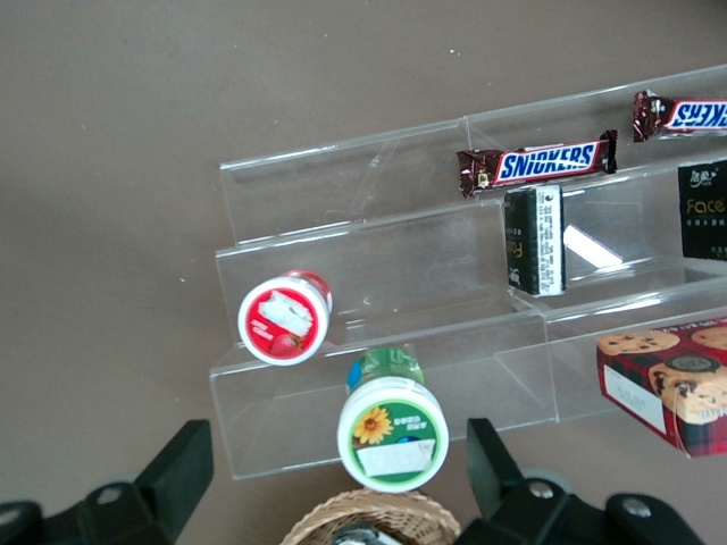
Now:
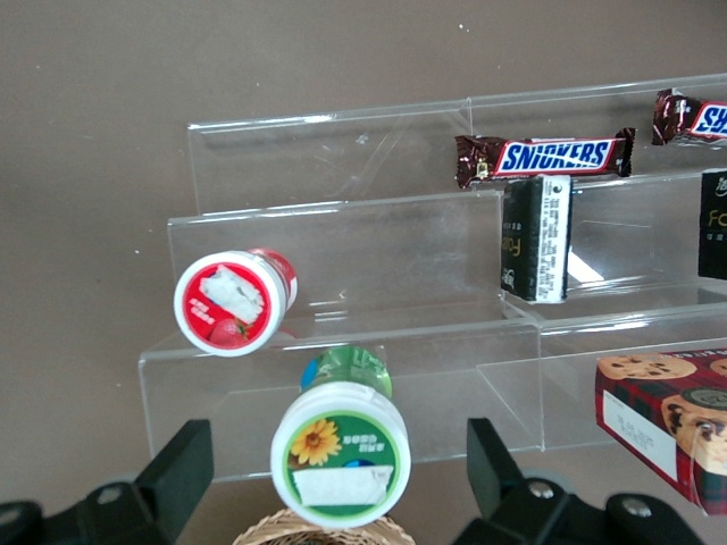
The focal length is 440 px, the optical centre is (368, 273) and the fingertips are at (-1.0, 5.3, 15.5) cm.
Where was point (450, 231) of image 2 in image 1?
[460, 238]
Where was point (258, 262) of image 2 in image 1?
[304, 285]
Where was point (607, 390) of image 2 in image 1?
[606, 364]
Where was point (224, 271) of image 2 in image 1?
[277, 295]
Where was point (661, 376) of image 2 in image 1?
[650, 349]
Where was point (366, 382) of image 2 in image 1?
[405, 375]
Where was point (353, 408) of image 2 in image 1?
[399, 396]
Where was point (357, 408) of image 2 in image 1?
[402, 396]
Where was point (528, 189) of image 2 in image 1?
[524, 200]
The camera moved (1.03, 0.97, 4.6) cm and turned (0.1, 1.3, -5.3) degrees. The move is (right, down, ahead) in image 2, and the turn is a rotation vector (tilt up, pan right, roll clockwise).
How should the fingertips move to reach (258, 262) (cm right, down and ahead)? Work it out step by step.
Match in image 1: (304, 285)
Lens distortion: small
Corrected for the turn = (304, 285) rotated by (-0.1, -1.3, 5.3) degrees = (293, 279)
Parallax in x = 293 - 258 = 35 px
Pixels from centre = 293 - 368 = -75 px
Depth = (focal length × move right - pixels from centre × move ahead) / parallax = (440 × 1.03 - (-75) × 4.6) / 35 = (453.2 - (-345)) / 35 = 798.2 / 35 = 22.8 cm
Right of the camera = (x - centre x) × depth / focal length = (258 - 368) × 22.8 / 440 = -5.7 cm
Down from the camera = (y - centre y) × depth / focal length = (262 - 273) × 22.8 / 440 = -0.6 cm
From the fingertips = (right, down, depth) - fingertips = (-5.7, -0.6, 22.8) - (-1.0, 5.3, 15.5) = (-4.7, -5.9, 7.3) cm
Between the fingers? no
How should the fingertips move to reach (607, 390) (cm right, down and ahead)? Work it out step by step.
Match in image 1: (606, 364)
Lens distortion: small
Corrected for the turn = (606, 364) rotated by (-0.1, -1.3, 5.3) degrees = (584, 385)
Parallax in x = 584 - 607 = -23 px
Pixels from centre = 584 - 368 = 216 px
Depth = (focal length × move right - pixels from centre × move ahead) / parallax = (440 × 1.03 - 216 × 4.6) / (-23) = (453.2 - 993.6) / (-23) = -540.4 / (-23) = 23.5 cm
Right of the camera = (x - centre x) × depth / focal length = (607 - 368) × 23.5 / 440 = 12.8 cm
Down from the camera = (y - centre y) × depth / focal length = (390 - 273) × 23.5 / 440 = 6.2 cm
From the fingertips = (right, down, depth) - fingertips = (12.8, 6.2, 23.5) - (-1.0, 5.3, 15.5) = (13.8, 0.9, 8.0) cm
Between the fingers? no
